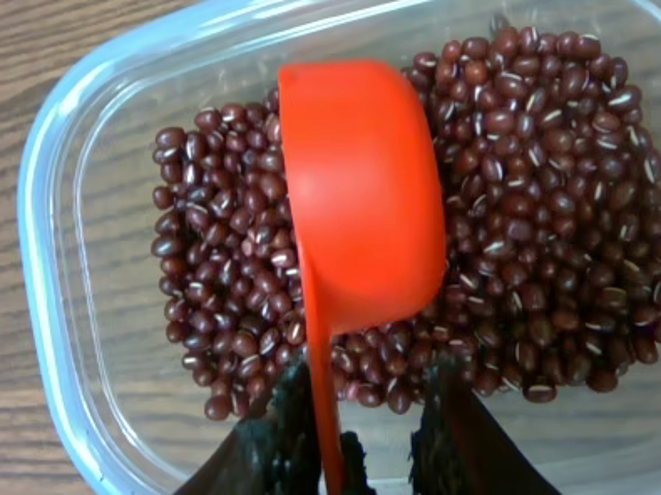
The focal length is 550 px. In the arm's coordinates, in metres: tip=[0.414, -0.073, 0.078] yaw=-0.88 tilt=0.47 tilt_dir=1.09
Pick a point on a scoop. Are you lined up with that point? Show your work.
Scoop: at (360, 166)
Spot straight below the gripper: (418, 322)
Gap right in the picture: about -0.005 m
Gap up in the picture: about 0.039 m
Picture right, in the arm's axes = (cos(yaw), sin(yaw)) = (cos(-0.88), sin(-0.88)) = (0.637, -0.771)
Picture up, in the arm's axes = (-sin(yaw), cos(yaw)) = (0.771, 0.637)
Move = gap right * picture right + gap up * picture up = -0.005 * (0.637, -0.771) + 0.039 * (0.771, 0.637) = (0.027, 0.029) m
Target = tip + move = (0.414, -0.073) + (0.027, 0.029) = (0.441, -0.044) m
Length of the move = sqrt(0.027^2 + 0.029^2) = 0.040 m
Lined up (within 0.02 m)? 0.040 >= 0.02, so no
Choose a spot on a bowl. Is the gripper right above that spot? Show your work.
Bowl: at (636, 452)
Spot straight below the gripper: (418, 322)
Gap right in the picture: about 0.063 m
Gap up in the picture: about -0.044 m
Picture right, in the arm's axes = (cos(yaw), sin(yaw)) = (cos(-0.88), sin(-0.88)) = (0.637, -0.771)
Picture up, in the arm's axes = (-sin(yaw), cos(yaw)) = (0.771, 0.637)
Move = gap right * picture right + gap up * picture up = 0.063 * (0.637, -0.771) + (-0.044) * (0.771, 0.637) = (0.006, -0.077) m
Target = tip + move = (0.414, -0.073) + (0.006, -0.077) = (0.420, -0.150) m
Length of the move = sqrt(0.006^2 + (-0.077)^2) = 0.077 m
Lined up (within 0.02 m)? 0.077 >= 0.02, so no
